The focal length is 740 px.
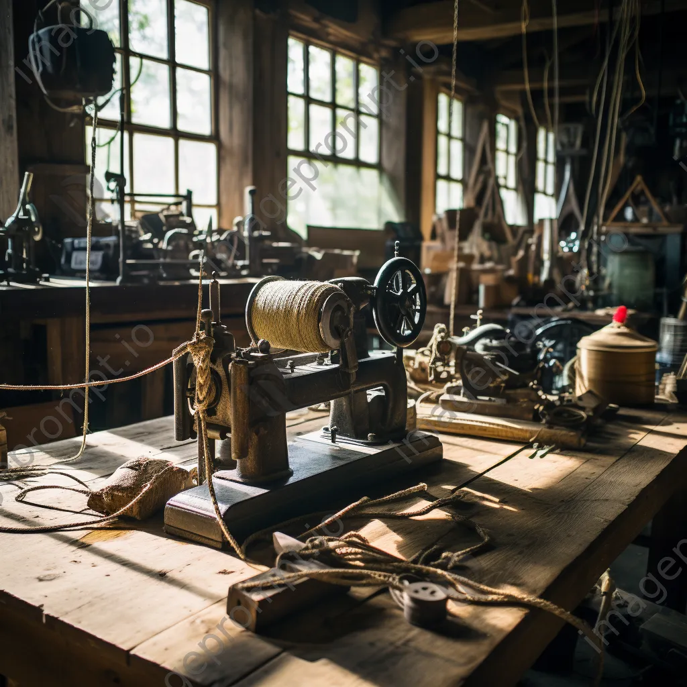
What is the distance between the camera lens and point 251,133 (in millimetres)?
6242

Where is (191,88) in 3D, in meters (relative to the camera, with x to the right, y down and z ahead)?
(-1.21, -2.03, 5.94)

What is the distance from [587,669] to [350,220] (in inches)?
229

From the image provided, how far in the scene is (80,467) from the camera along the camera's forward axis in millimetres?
2166

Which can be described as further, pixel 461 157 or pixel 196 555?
pixel 461 157

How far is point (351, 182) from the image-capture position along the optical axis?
319 inches

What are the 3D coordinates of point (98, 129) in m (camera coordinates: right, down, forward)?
(-1.70, -1.48, 5.17)

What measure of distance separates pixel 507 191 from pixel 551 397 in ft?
32.0

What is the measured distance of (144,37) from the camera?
5.39 m

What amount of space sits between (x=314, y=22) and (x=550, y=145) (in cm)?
852

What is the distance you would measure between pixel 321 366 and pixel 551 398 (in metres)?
1.41

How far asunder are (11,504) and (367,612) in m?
1.03

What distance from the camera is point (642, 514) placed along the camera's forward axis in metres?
2.04

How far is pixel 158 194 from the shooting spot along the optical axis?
4633mm

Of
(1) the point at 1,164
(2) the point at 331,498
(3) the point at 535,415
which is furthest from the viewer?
(1) the point at 1,164

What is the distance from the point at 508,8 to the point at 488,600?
24.2 feet

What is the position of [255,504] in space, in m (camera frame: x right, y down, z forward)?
(-0.20, 0.37, 1.71)

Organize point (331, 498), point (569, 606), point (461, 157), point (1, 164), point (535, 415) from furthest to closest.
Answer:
point (461, 157) > point (1, 164) > point (535, 415) > point (331, 498) > point (569, 606)

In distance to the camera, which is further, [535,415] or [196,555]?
[535,415]

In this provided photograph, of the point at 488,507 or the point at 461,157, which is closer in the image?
the point at 488,507

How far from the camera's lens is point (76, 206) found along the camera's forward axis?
4.79 m

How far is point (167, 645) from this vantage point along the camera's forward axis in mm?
1227

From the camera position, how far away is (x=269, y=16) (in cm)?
634
